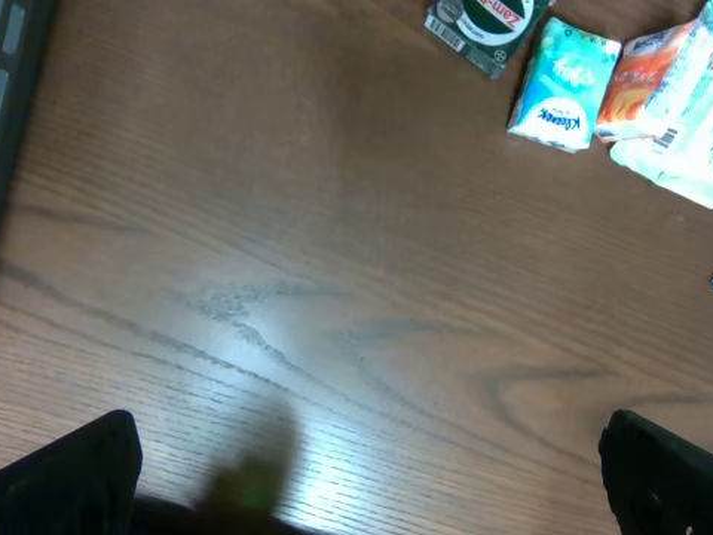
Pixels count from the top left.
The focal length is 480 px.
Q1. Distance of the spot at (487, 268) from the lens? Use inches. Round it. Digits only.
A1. 14

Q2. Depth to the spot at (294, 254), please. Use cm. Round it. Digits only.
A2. 34

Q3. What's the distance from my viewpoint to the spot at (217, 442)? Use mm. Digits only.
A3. 354

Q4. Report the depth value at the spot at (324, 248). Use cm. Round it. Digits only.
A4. 35

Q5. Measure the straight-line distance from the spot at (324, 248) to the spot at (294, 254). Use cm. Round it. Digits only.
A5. 2

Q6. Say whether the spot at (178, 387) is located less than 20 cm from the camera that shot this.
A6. no

